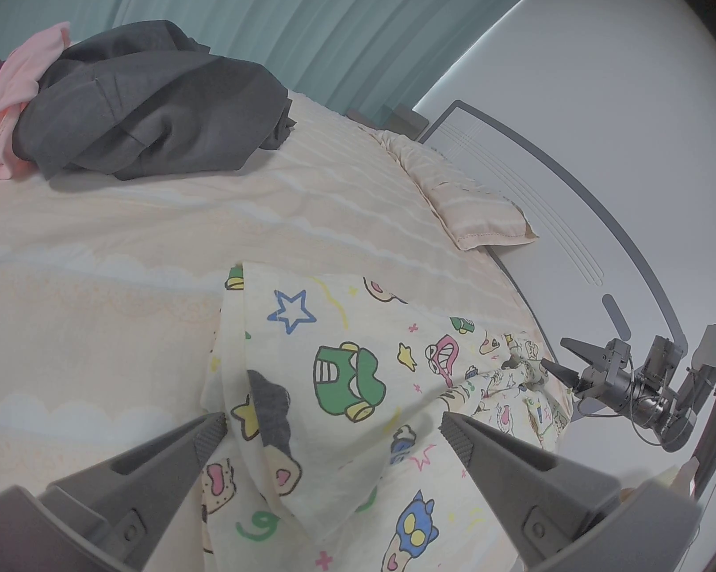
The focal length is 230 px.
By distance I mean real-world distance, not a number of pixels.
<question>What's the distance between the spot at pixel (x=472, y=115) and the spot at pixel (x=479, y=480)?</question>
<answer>142.0 cm.</answer>
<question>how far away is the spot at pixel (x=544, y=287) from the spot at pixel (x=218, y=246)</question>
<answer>92.0 cm.</answer>
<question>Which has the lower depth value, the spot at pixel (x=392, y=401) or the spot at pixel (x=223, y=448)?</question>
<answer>The spot at pixel (x=223, y=448).</answer>
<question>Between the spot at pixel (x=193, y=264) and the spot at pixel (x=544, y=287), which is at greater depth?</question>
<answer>The spot at pixel (x=544, y=287).</answer>
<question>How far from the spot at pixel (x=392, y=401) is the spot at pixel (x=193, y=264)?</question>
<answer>14.3 cm.</answer>
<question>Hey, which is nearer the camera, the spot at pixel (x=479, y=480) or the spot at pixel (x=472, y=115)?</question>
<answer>The spot at pixel (x=479, y=480).</answer>
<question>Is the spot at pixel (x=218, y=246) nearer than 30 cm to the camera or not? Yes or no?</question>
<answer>Yes.</answer>
